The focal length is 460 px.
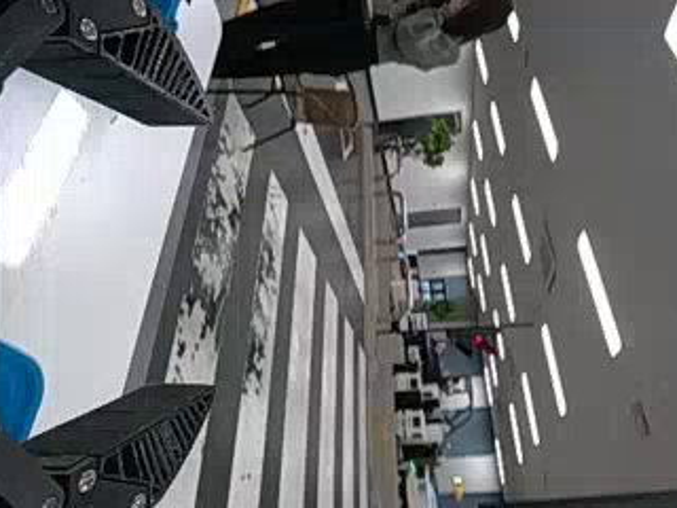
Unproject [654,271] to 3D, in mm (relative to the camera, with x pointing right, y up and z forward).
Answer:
(2319, -133, 3156)

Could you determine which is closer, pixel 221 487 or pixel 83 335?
pixel 83 335

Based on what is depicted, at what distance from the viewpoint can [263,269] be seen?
3050 mm

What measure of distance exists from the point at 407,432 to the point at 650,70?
7.637 m

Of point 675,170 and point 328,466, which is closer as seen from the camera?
point 675,170

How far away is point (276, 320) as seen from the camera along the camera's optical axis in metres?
3.191

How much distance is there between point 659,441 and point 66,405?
4.198m

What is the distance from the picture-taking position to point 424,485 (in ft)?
27.148

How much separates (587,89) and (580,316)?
2.432 meters

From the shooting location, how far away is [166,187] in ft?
2.083

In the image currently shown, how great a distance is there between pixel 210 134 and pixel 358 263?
4608mm

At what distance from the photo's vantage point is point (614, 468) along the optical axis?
4.302 m

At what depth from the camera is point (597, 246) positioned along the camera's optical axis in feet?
13.797

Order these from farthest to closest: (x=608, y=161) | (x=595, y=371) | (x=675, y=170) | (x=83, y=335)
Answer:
(x=595, y=371) > (x=608, y=161) > (x=675, y=170) > (x=83, y=335)

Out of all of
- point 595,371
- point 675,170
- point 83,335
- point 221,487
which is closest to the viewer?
point 83,335

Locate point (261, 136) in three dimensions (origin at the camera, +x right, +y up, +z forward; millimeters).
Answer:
(-531, 823, 3269)

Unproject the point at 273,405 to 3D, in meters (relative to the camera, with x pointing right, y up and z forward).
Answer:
(-0.408, -0.975, 3.006)

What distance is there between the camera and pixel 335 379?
4.643 metres

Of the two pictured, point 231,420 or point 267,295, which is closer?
point 231,420

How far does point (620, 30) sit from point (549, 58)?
6.157 ft

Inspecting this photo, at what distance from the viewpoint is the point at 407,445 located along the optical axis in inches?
356.16

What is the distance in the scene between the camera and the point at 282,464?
303.6cm

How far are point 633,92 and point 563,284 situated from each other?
2791 mm
